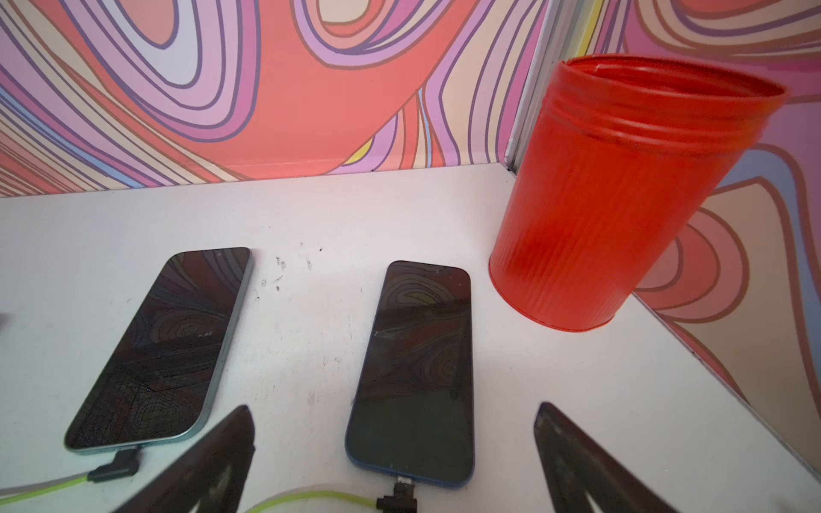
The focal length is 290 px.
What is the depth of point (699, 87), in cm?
17.6
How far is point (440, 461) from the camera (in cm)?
15.3
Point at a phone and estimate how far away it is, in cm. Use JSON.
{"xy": [149, 399], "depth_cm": 17.1}
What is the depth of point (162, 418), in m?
0.163
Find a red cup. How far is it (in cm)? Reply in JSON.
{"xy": [645, 127], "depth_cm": 13.6}
